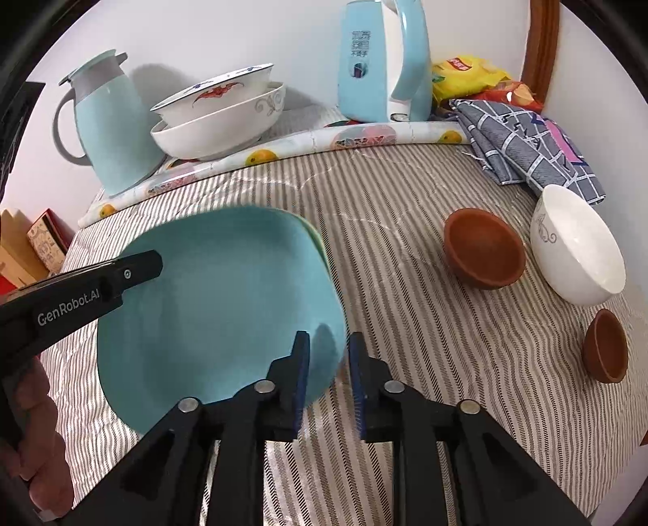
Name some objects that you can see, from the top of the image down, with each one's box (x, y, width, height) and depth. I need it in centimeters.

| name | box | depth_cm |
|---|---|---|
| white bowl | [151, 64, 122, 62] | 19.8 |
| white bowl | [151, 82, 135, 78] | 22.6 |
| brown clay bowl | [444, 208, 82, 82] | 17.7 |

